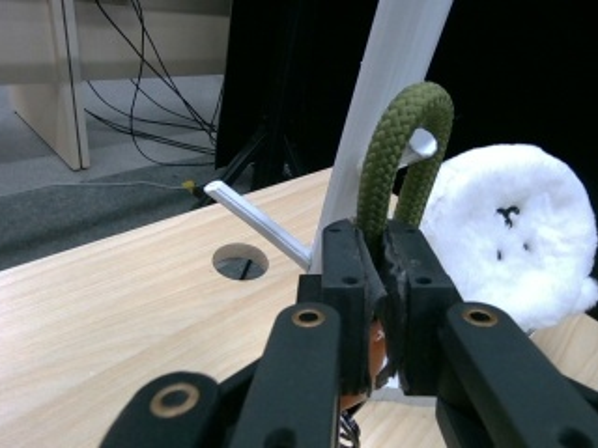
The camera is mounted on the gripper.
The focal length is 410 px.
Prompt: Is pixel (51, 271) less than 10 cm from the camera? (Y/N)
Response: N

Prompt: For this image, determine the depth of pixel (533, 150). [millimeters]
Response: 268

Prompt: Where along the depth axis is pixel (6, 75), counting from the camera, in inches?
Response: 50.1

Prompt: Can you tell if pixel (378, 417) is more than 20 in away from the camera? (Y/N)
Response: N

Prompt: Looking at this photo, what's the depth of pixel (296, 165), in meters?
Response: 1.408

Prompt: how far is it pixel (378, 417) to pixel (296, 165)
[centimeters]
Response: 118.8

